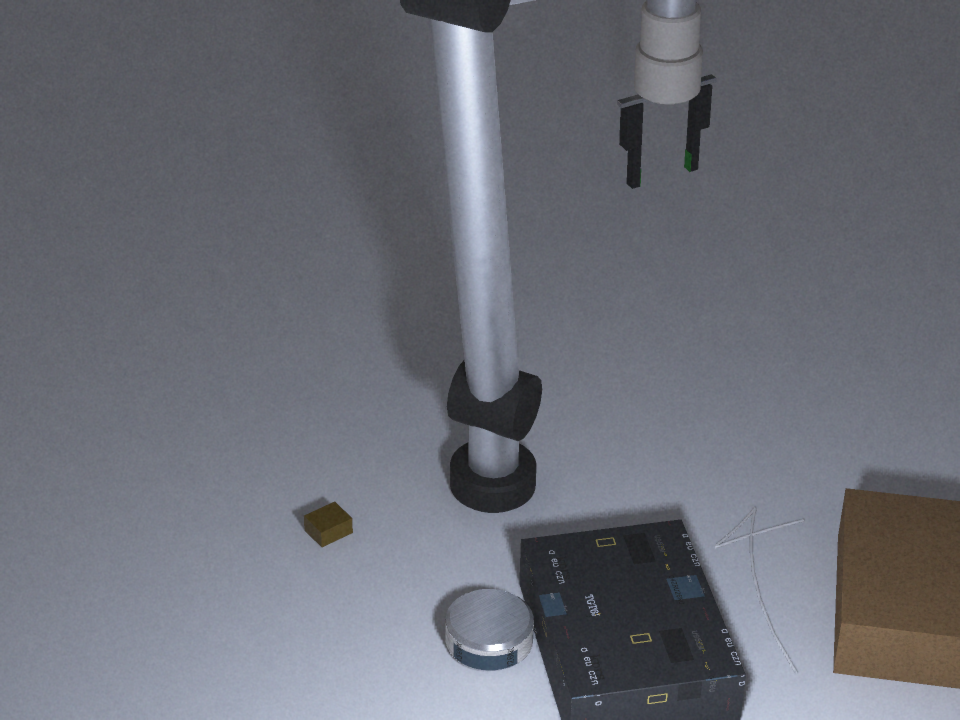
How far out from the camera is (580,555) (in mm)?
2014

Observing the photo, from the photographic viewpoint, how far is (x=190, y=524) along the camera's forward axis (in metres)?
2.14

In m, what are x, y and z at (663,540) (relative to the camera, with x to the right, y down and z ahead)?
(0.181, 0.178, 2.033)

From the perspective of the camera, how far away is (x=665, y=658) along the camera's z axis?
1904mm

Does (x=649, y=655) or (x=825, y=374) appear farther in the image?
(x=825, y=374)

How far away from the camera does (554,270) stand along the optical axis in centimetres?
251.4

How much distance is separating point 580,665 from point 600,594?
9.7 cm

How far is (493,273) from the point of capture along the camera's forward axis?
1.96 metres

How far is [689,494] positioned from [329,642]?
0.43 meters

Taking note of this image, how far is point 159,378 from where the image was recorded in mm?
2332

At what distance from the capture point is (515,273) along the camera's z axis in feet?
8.23

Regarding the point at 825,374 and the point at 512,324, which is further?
the point at 825,374

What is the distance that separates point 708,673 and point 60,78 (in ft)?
4.71

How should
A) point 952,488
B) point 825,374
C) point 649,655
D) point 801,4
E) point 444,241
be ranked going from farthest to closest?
1. point 801,4
2. point 444,241
3. point 825,374
4. point 952,488
5. point 649,655

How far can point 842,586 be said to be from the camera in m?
1.98

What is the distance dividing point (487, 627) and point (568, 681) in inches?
4.88

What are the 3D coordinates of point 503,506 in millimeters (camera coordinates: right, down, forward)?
(24, 153, 2147)

